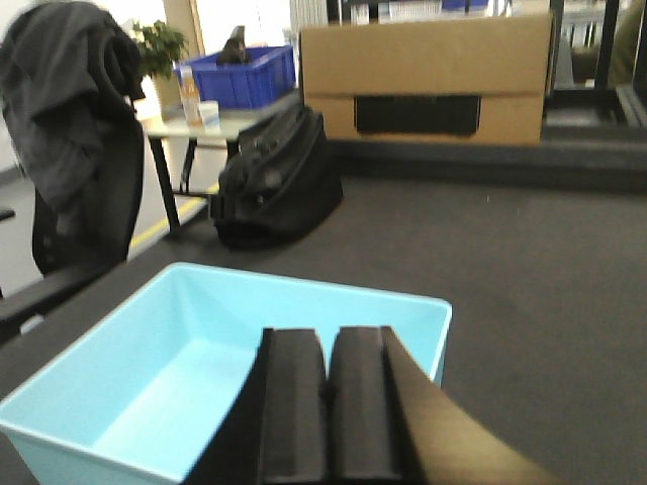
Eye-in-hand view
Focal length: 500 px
(1) Ranking the dark jacket at 72,131 and the spot at 281,292 by distance from the camera, which comes out farther?
Solution: The dark jacket at 72,131
(2) How far are the cardboard box at 425,82 and the spot at 581,460 from each other? Use mm.
Solution: 725mm
(3) Report the depth difference of the cardboard box at 425,82 with respect to the bin at 152,374. Use mm.
Solution: 425mm
(4) How much further from the camera does the spot at 497,206 appear to be than the spot at 581,460? Use mm.
Solution: 462mm
(5) Which is nearer to us in this shot, the spot at 122,219 or the spot at 358,424?
Solution: The spot at 358,424
(6) Measure the spot at 122,219 to the dark jacket at 72,131, straight line. Use mm.
Solution: 233mm
(7) how far away is the spot at 206,358 from the camera in this shot
Use mm.
Solution: 581mm
